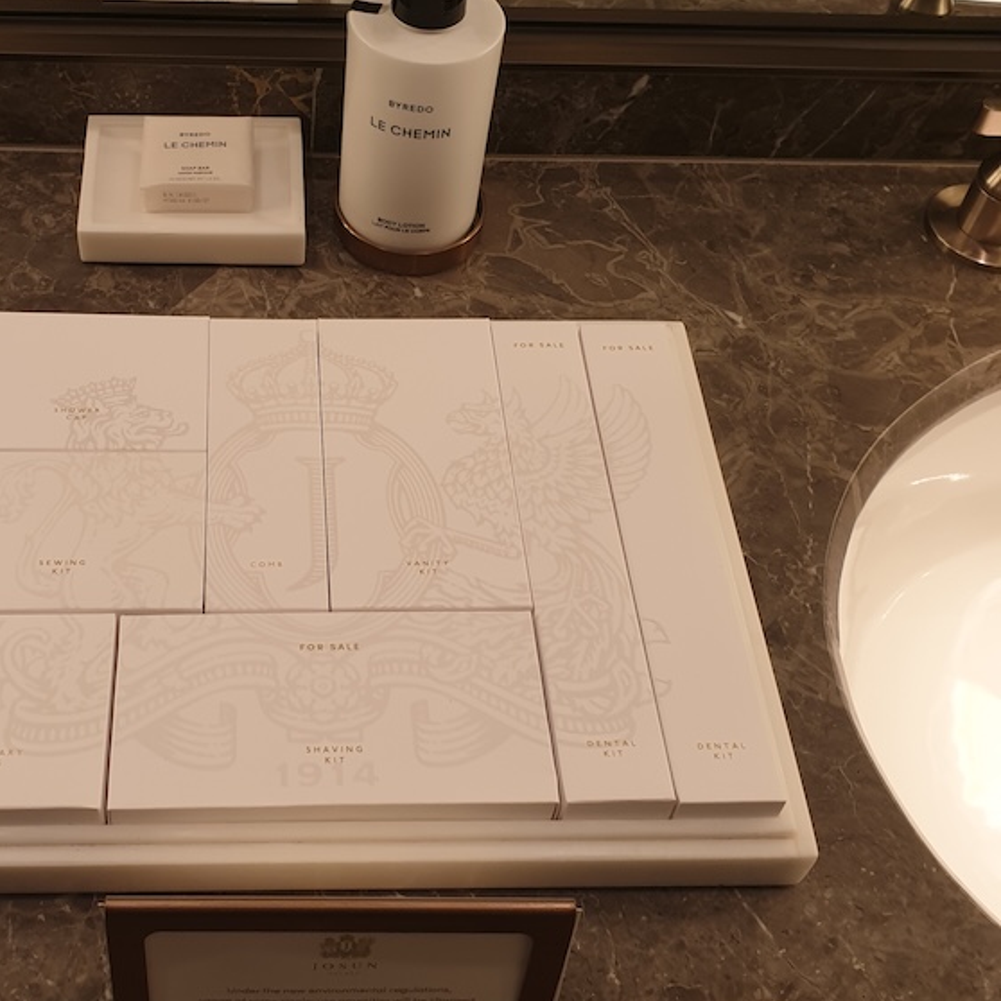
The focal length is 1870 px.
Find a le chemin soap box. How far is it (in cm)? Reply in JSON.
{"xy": [198, 165], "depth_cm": 80.3}
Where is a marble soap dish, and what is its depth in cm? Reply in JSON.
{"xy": [185, 228], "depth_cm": 79.8}
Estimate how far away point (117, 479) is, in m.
0.701
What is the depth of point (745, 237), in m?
0.839
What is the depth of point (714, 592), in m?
0.681
